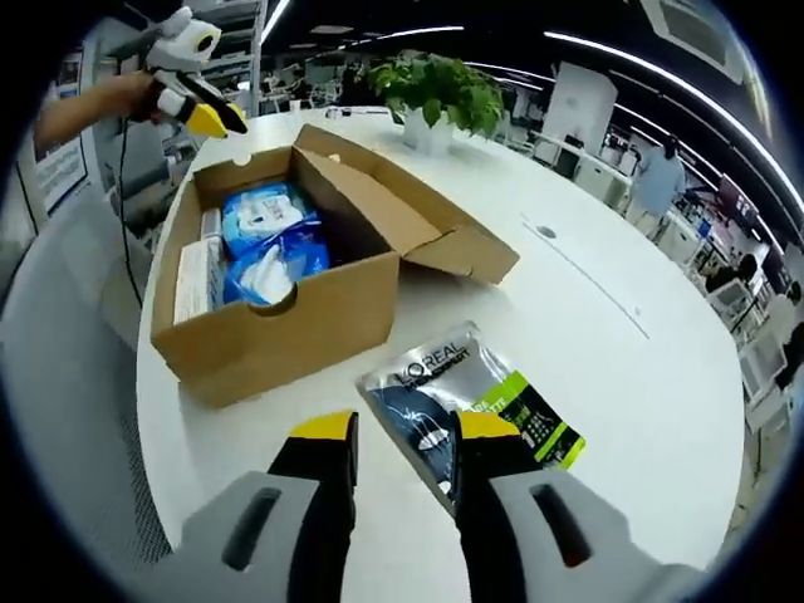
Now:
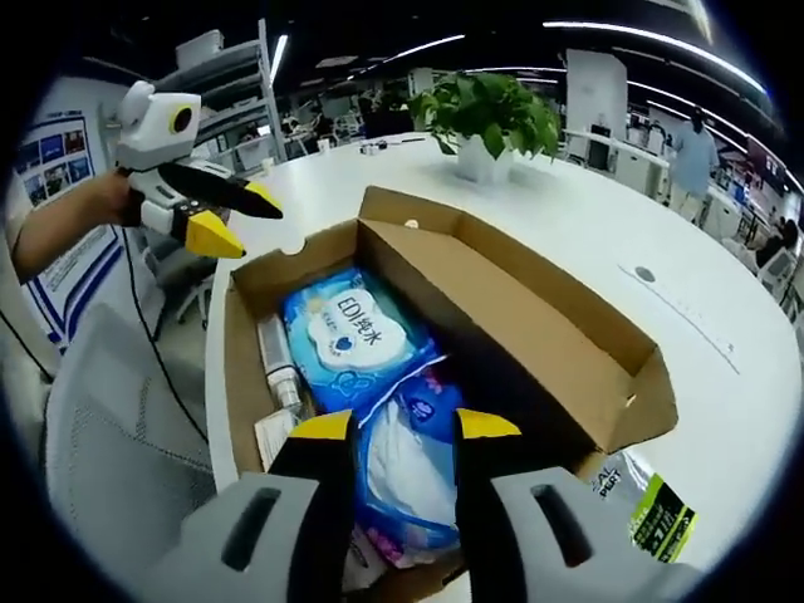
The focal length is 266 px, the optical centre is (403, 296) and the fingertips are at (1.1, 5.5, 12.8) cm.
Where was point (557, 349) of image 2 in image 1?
[404, 225]
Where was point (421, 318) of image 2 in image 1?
[316, 207]
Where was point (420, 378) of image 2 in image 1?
[300, 236]
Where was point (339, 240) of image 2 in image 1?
[276, 160]
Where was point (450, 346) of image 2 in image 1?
[330, 221]
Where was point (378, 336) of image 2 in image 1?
[283, 216]
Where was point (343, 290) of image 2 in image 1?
[270, 196]
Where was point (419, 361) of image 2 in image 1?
[300, 222]
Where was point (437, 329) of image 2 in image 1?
[324, 211]
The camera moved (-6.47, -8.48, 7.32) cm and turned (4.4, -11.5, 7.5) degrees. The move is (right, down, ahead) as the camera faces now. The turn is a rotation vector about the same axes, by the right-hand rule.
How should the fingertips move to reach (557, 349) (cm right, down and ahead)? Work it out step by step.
Same point in image 1: (404, 225)
Lens distortion: too large to triangulate
Depth by eye ≈ 15.7 cm
Right of the camera ≈ 10.5 cm
Down from the camera ≈ 3.6 cm
Offset = (right, down, depth) − fingertips = (10.5, 3.6, 15.7) − (1.1, 5.5, 12.8) = (9.4, -1.9, 2.9) cm
Would the fingertips close on that exact spot? no
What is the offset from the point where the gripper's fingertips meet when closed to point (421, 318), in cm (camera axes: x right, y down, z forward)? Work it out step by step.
Same point in image 1: (316, 207)
Lens distortion: too large to triangulate
Depth by eye ≈ 21.0 cm
Right of the camera = (x − centre x) × depth ÷ focal length = (421 − 403) × 21.0 ÷ 266 = 1.4 cm
Down from the camera = (y − centre y) × depth ÷ focal length = (318 − 296) × 21.0 ÷ 266 = 1.7 cm
Offset = (right, down, depth) − fingertips = (1.4, 1.7, 21.0) − (1.1, 5.5, 12.8) = (0.3, -3.8, 8.2) cm
Would the fingertips close on that exact spot? no
